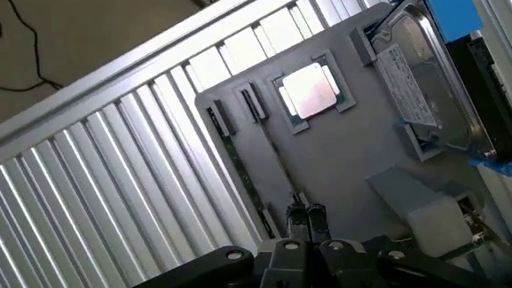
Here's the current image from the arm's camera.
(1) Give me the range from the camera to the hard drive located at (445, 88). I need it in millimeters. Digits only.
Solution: 187
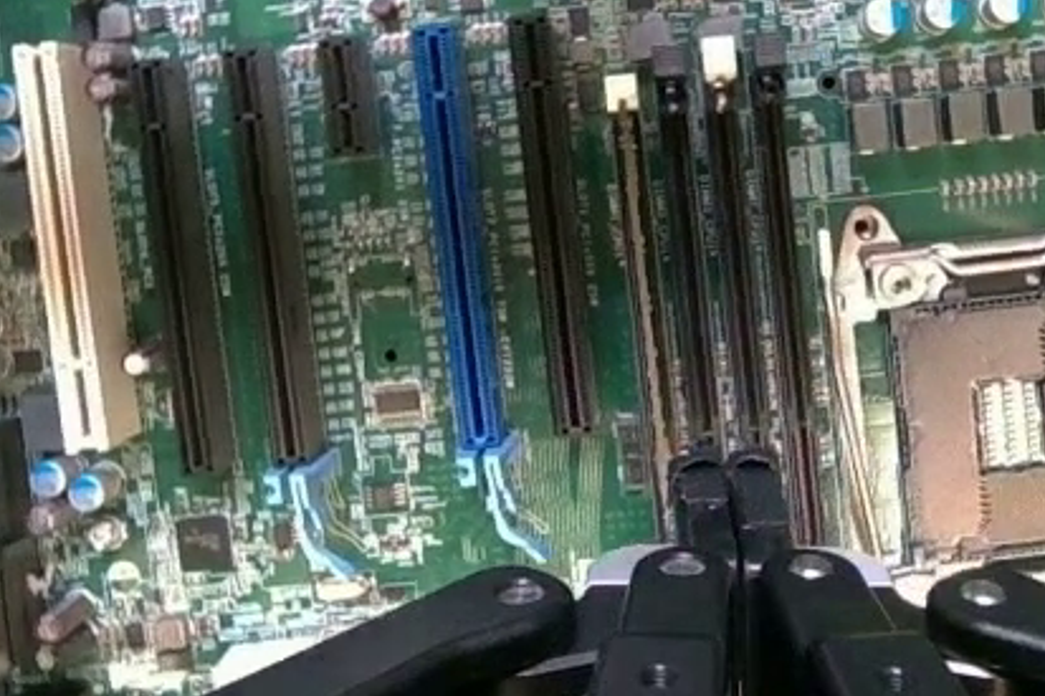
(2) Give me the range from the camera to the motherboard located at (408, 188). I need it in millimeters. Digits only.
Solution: 219
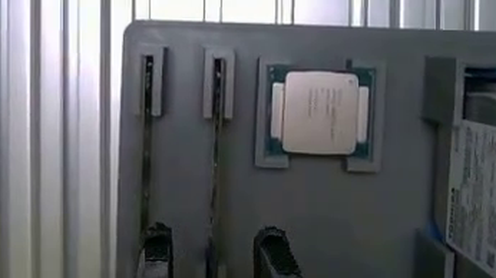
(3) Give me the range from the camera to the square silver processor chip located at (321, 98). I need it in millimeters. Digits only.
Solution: 285
